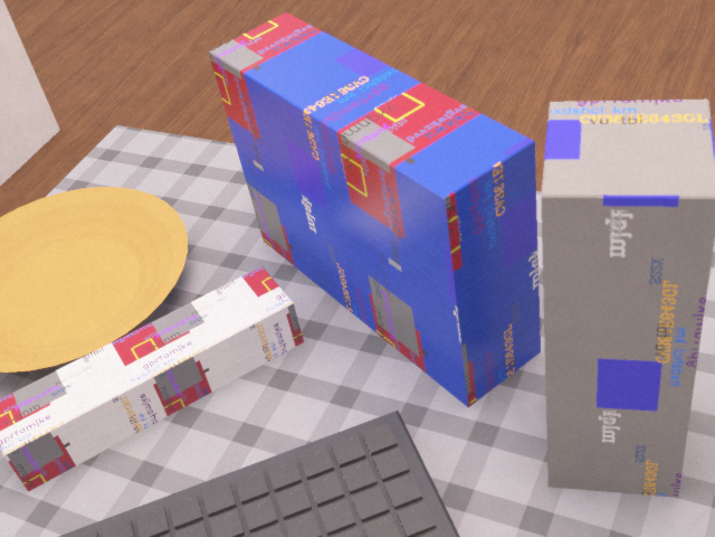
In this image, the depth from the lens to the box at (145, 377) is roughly 56.8 centimetres.
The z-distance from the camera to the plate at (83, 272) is 70.3 centimetres.
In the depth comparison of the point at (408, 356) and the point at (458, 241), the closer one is the point at (458, 241).
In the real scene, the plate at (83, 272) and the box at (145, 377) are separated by 16.7 centimetres, point to point.
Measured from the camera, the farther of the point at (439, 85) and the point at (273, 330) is the point at (439, 85).
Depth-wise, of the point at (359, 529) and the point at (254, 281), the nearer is the point at (359, 529).
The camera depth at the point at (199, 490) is 53.1 centimetres.
